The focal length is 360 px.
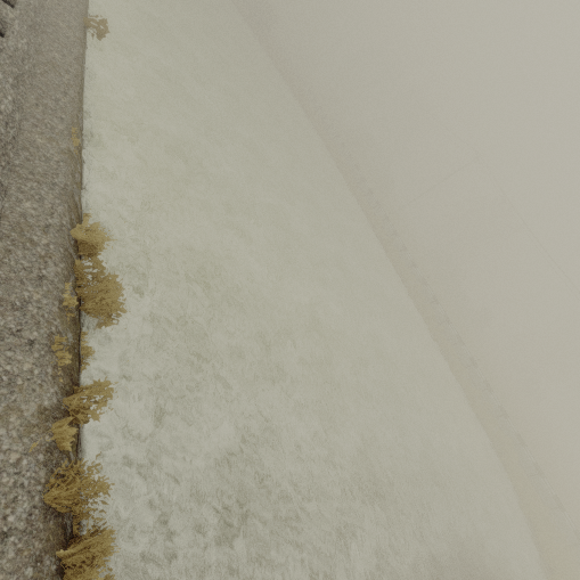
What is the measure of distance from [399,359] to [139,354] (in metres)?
15.4

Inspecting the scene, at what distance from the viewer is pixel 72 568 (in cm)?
355

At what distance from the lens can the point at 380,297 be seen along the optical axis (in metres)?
23.3

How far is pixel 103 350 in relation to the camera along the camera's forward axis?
5.87 meters

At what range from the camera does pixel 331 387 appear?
11.5 m

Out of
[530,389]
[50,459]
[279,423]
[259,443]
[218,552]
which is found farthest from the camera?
[530,389]

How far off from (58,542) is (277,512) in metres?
4.28

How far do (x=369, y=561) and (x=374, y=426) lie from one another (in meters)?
4.51

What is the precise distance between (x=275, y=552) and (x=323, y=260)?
1375 cm

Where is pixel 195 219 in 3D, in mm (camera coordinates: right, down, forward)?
(-2903, -2135, 10953)

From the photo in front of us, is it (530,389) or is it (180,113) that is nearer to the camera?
(180,113)

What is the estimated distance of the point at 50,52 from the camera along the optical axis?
7741mm

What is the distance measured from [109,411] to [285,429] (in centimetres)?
436

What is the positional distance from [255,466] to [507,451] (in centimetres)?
2359

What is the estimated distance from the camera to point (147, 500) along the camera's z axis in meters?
5.03

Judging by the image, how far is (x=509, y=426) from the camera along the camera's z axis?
2719 centimetres

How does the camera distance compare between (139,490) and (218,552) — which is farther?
(218,552)

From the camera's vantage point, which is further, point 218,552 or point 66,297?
point 218,552

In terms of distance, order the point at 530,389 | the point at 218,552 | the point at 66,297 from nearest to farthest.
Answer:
the point at 66,297 < the point at 218,552 < the point at 530,389

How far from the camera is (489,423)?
24.4 metres

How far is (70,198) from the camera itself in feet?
19.9
